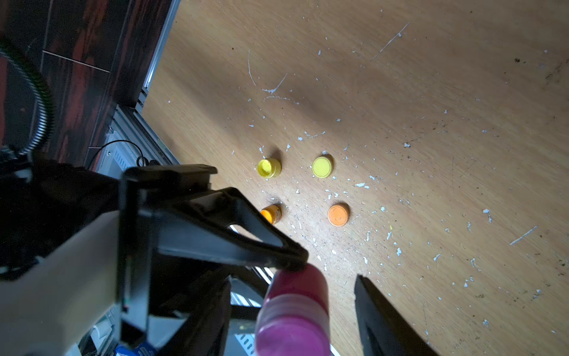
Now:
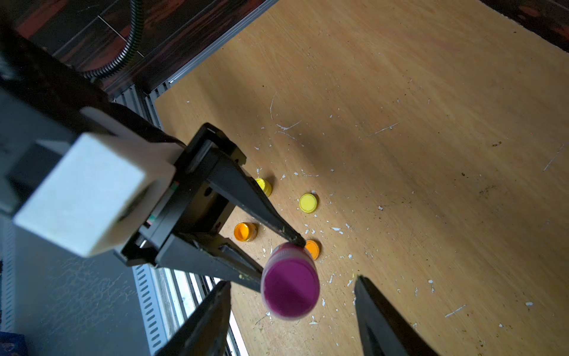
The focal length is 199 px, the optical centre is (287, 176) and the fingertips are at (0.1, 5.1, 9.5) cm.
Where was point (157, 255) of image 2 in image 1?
[147, 336]
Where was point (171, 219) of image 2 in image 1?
[142, 298]
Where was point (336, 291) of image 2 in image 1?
[376, 247]
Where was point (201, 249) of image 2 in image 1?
[186, 317]
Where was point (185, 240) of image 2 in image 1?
[165, 315]
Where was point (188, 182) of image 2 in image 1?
[139, 255]
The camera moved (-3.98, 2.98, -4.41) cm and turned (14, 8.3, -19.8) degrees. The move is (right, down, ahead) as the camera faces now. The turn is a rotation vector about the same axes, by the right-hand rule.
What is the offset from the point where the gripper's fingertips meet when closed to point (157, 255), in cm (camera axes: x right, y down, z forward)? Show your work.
Same point in image 1: (147, 336)
Lens distortion: small
Without the rotation = (147, 336) rotated by (-14, -8.3, 19.8) degrees = (-32, 380)
Parallax in x = -32 - 157 = -189 px
Pixels from centre = -32 - 287 = -319 px
Depth = (focal length * move right - pixels from centre * move ahead) / parallax = (199 * (-3.98) - (-319) * (-4.41)) / (-189) = (-792.02 - 1406.79) / (-189) = -2198.81 / (-189) = 11.6 cm
Right of the camera: about -7.6 cm
Down from the camera: about 4.3 cm
From the fingertips = (right, down, depth) - fingertips = (-7.6, 4.3, 11.6) - (0.1, 5.1, 9.5) = (-7.7, -0.8, 2.1) cm
Would closing now pinch that exact spot? no
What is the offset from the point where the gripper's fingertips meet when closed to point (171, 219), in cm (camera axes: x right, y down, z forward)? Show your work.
Same point in image 1: (142, 298)
Lens distortion: small
Without the rotation = (142, 298) rotated by (-14, -8.3, 19.8) degrees = (-1, 317)
Parallax in x = -1 - 171 = -172 px
Pixels from centre = -1 - 287 = -288 px
Depth = (focal length * move right - pixels from centre * move ahead) / parallax = (199 * (-3.98) - (-288) * (-4.41)) / (-172) = (-792.02 - 1270.08) / (-172) = -2062.1 / (-172) = 12.0 cm
Right of the camera: about -7.0 cm
Down from the camera: about 2.4 cm
From the fingertips = (right, down, depth) - fingertips = (-7.0, 2.4, 12.0) - (0.1, 5.1, 9.5) = (-7.1, -2.7, 2.5) cm
Would closing now pinch that exact spot? no
